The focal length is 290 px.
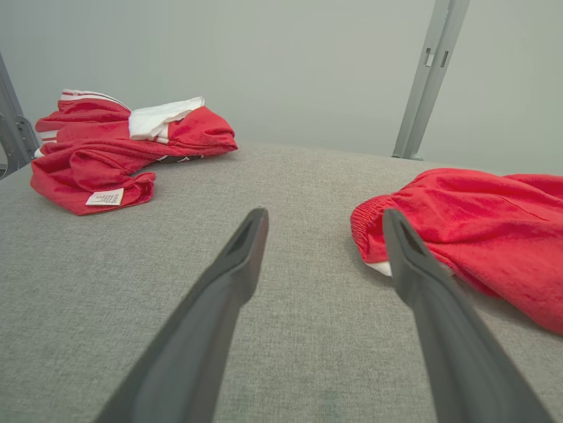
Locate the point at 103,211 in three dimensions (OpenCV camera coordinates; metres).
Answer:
(-0.152, -0.001, 0.262)

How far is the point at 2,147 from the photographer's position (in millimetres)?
691

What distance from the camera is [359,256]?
234 millimetres

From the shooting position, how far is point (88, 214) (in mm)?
260

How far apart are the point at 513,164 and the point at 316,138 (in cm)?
50.0

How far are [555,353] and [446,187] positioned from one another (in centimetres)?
14.7

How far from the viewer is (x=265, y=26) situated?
51.8 cm

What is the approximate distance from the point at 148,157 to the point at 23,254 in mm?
135

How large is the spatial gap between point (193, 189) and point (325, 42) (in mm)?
412

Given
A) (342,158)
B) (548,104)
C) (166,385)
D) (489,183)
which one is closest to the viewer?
(166,385)

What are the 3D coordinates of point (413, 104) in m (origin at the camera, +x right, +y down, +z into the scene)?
(0.278, -0.226, 0.560)

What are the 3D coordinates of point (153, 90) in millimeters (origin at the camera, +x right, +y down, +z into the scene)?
(-260, -248, 604)

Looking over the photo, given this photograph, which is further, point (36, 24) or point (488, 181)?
point (36, 24)

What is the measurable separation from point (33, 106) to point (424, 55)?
0.831 meters

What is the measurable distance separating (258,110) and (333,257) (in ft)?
1.506

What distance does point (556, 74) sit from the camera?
517 millimetres

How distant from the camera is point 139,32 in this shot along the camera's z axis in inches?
21.47

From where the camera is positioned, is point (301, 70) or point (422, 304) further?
point (301, 70)

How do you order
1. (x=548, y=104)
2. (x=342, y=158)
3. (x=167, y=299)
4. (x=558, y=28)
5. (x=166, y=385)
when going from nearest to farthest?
(x=166, y=385), (x=167, y=299), (x=342, y=158), (x=558, y=28), (x=548, y=104)

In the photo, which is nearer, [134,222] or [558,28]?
[134,222]

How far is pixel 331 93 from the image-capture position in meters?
0.569

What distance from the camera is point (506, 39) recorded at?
1.617 ft

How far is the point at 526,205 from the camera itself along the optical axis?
22.0 cm
